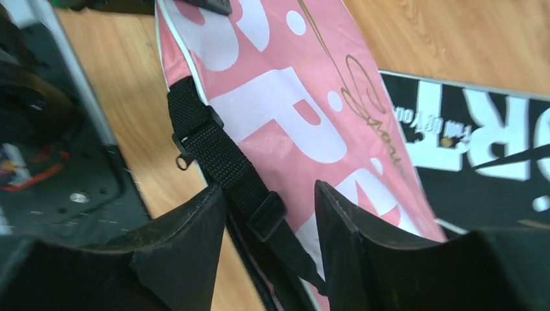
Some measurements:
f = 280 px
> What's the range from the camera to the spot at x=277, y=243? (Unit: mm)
144 mm
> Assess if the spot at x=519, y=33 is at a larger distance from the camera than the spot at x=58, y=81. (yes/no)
yes
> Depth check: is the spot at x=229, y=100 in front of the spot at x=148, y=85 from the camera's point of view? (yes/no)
yes
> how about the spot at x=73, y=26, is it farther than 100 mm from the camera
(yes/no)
yes
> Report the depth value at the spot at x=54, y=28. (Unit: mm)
289 mm
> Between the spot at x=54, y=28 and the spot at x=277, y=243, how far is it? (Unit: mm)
326 mm
